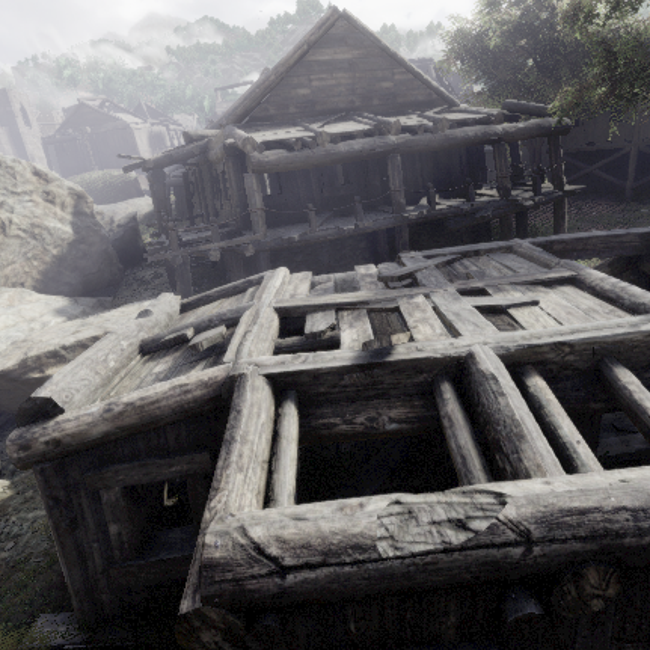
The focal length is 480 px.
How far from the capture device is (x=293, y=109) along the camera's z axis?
16.4 meters

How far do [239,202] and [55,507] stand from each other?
39.9 feet

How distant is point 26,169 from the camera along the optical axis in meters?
18.0

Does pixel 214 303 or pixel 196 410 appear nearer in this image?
pixel 196 410

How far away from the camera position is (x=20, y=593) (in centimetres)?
638

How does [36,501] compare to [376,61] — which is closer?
[36,501]

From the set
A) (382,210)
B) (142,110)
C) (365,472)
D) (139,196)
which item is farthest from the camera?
(142,110)

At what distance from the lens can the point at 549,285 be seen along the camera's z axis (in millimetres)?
6536

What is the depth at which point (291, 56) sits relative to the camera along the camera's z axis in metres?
15.9

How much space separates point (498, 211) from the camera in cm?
1686

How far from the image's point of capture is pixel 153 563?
5.25 meters

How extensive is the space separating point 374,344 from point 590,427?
459 cm

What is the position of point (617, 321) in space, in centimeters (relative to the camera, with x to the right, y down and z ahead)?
(286, -2, 467)

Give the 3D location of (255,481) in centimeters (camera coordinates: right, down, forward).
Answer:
(-52, 118, 353)

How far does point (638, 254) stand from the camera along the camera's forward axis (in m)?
8.80

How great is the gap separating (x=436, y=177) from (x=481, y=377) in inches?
733

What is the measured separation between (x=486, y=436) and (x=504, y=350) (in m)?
1.07

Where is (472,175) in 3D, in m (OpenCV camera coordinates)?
(5.67, -5.64, 18.85)

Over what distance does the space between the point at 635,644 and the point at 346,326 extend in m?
4.03

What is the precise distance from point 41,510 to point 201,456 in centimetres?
507

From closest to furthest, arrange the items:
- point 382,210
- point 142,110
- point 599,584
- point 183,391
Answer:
point 599,584 → point 183,391 → point 382,210 → point 142,110

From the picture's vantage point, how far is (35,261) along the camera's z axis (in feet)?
57.0

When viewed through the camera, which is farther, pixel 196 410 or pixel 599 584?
pixel 196 410
